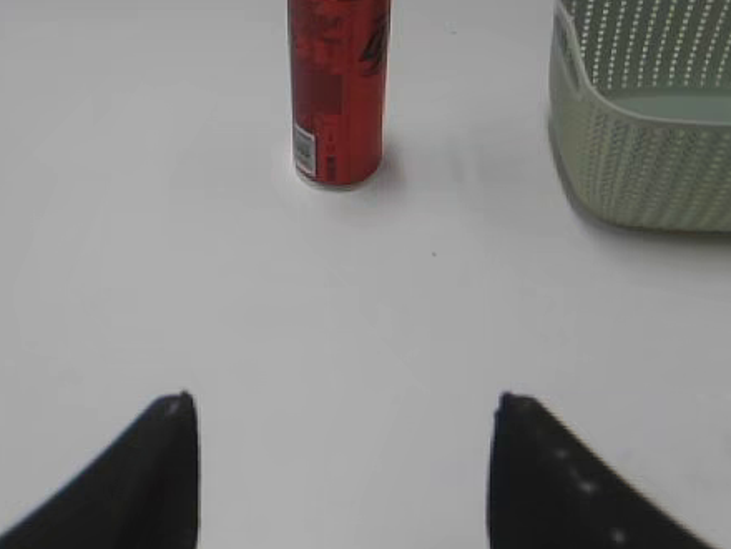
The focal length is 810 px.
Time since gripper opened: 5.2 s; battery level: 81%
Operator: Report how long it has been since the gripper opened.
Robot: It has been 5.2 s since the gripper opened.
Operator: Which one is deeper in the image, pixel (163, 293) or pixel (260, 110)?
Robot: pixel (260, 110)
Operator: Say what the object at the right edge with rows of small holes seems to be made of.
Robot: It seems to be made of molded plastic.
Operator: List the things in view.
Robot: A red can, a pale green basket and two dark gripper fingers are in view, with a white surface beneath them.
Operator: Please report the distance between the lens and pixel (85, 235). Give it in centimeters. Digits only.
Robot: 46.7
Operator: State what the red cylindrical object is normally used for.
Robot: Holding a drink
